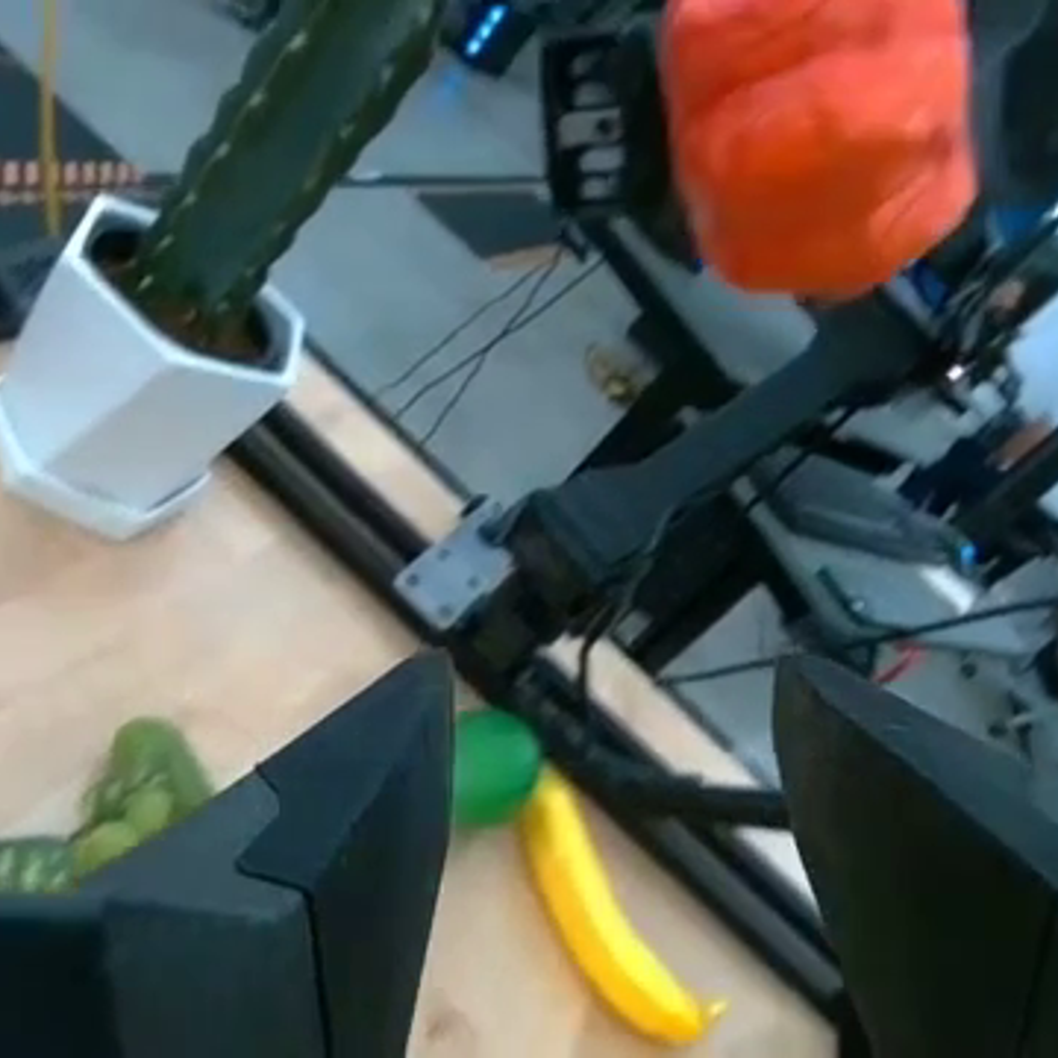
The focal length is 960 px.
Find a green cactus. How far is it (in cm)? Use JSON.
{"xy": [342, 54], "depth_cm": 40.7}
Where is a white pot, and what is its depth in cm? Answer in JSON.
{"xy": [119, 412], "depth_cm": 48.2}
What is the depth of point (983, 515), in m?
3.427
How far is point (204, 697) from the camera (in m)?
0.511
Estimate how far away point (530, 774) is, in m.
0.550
